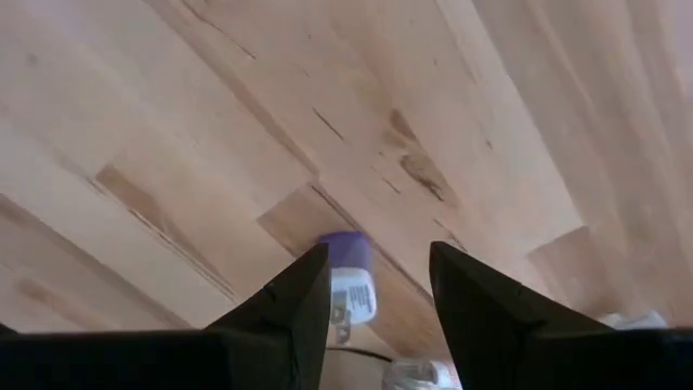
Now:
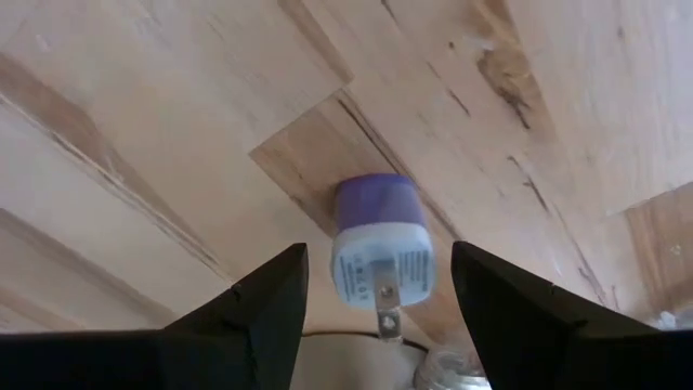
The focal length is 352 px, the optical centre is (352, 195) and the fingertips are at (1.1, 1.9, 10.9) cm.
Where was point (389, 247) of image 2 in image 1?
[345, 282]
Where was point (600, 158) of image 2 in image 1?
[496, 218]
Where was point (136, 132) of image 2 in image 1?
[184, 208]
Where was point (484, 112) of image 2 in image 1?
[409, 191]
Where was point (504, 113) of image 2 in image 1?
[423, 191]
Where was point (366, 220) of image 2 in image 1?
[331, 264]
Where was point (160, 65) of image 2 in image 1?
[201, 169]
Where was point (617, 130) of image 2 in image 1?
[502, 200]
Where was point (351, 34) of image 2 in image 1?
[316, 148]
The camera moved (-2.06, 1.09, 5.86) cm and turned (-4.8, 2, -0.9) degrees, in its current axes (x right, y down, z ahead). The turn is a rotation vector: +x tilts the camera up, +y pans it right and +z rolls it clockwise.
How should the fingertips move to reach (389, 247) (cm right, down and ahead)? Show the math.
In image 1: (345, 282)
Lens distortion: small
With the camera's turn undone = (345, 282) rotated by (4.8, -2, 0.9) degrees = (332, 251)
Parallax in x = 332 - 389 = -57 px
Pixels from centre = 332 - 352 = -20 px
Depth = (focal length × move right - pixels from centre × move ahead) / parallax = (352 × (-2.06) - (-20) × 5.86) / (-57) = (-725.12 - (-117.2)) / (-57) = -607.92 / (-57) = 10.7 cm
Right of the camera = (x - centre x) × depth / focal length = (389 - 352) × 10.7 / 352 = 1.1 cm
Down from the camera = (y - centre y) × depth / focal length = (247 - 195) × 10.7 / 352 = 1.6 cm
Offset = (right, down, depth) - fingertips = (1.1, 1.6, 10.7) - (1.1, 1.9, 10.9) = (0.0, -0.3, -0.2) cm
If I closed now, would that point be between the fingertips? yes
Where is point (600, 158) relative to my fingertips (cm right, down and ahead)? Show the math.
In image 1: (496, 218)
Lens distortion: small
With the camera's turn undone = (496, 218) rotated by (4.8, -2, 0.9) degrees = (481, 190)
Parallax in x = 481 - 600 = -119 px
Pixels from centre = 481 - 352 = 129 px
Depth = (focal length × move right - pixels from centre × move ahead) / parallax = (352 × (-2.06) - 129 × 5.86) / (-119) = (-725.12 - 755.94) / (-119) = -1481.06 / (-119) = 12.4 cm
Right of the camera = (x - centre x) × depth / focal length = (600 - 352) × 12.4 / 352 = 8.7 cm
Down from the camera = (y - centre y) × depth / focal length = (158 - 195) × 12.4 / 352 = -1.3 cm
Offset = (right, down, depth) - fingertips = (8.7, -1.3, 12.4) - (1.1, 1.9, 10.9) = (7.6, -3.2, 1.5) cm
If I closed now, would that point be between the fingertips? no
